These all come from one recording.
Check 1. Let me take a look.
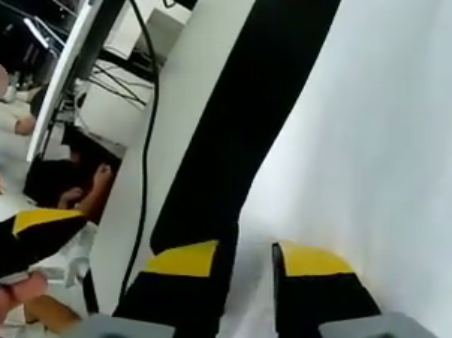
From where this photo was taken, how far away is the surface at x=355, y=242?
100 mm
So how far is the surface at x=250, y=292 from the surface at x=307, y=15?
156 mm
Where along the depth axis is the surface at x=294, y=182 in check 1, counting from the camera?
136 mm
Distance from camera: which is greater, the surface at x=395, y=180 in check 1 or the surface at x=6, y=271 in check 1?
The surface at x=6, y=271 in check 1
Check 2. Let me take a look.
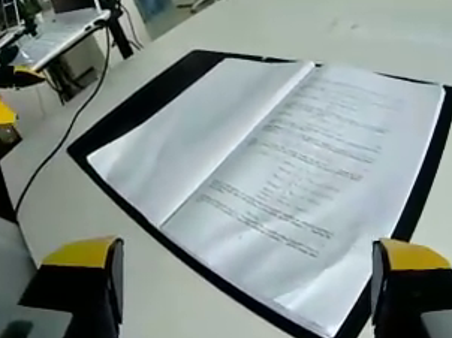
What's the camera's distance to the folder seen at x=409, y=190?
237 mm
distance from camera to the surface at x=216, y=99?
435 mm
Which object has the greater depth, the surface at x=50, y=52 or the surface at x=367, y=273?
The surface at x=50, y=52
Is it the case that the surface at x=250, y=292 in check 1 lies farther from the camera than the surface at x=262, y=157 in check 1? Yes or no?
No
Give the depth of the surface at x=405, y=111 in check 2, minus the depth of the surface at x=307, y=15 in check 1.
129 mm
